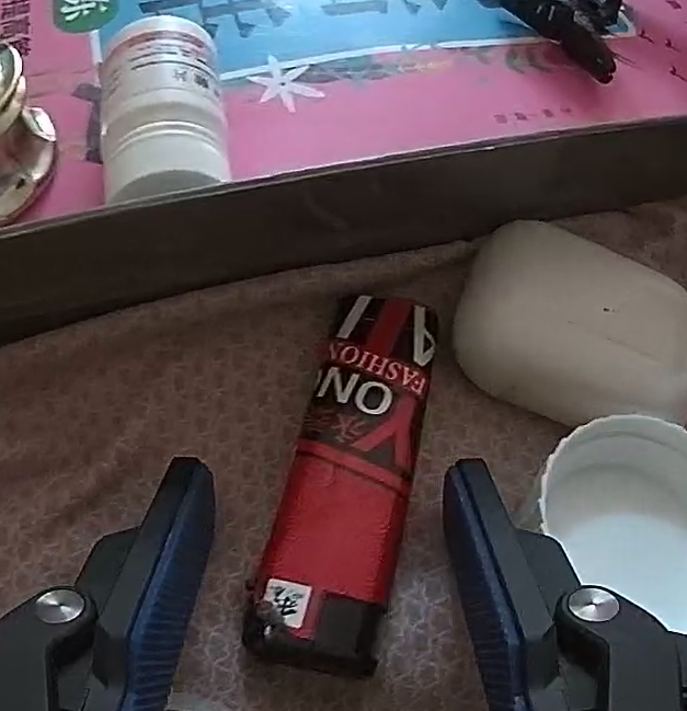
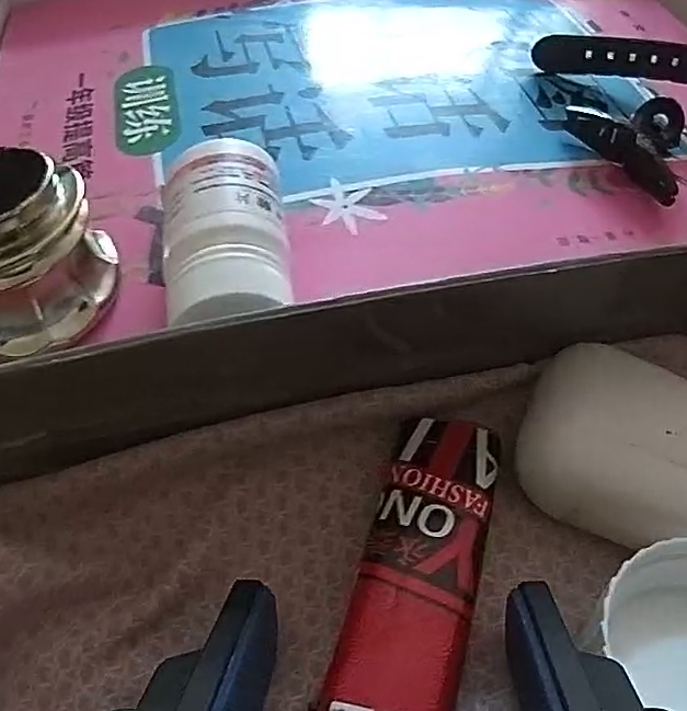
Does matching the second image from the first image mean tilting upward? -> yes
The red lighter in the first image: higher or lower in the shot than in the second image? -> higher
